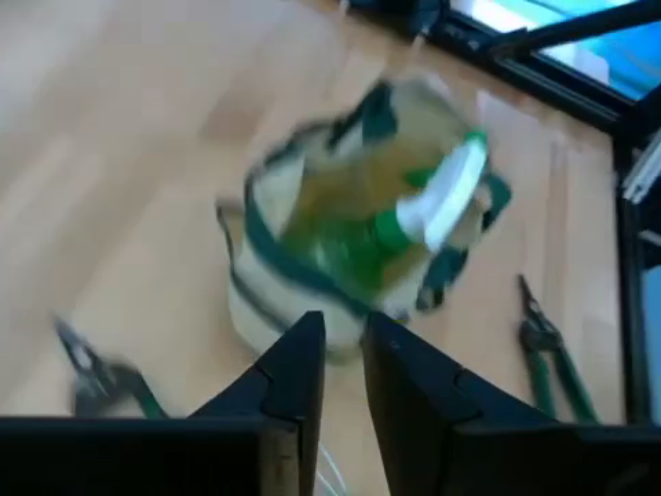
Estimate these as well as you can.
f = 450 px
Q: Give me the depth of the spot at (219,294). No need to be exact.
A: It's 351 millimetres away.
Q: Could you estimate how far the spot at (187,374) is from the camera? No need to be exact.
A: It's about 315 millimetres away.
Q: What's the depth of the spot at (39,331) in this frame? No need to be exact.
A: 295 millimetres, roughly.
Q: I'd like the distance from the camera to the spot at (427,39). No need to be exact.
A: Roughly 589 millimetres from the viewpoint.
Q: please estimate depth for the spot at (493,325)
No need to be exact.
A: 425 millimetres.
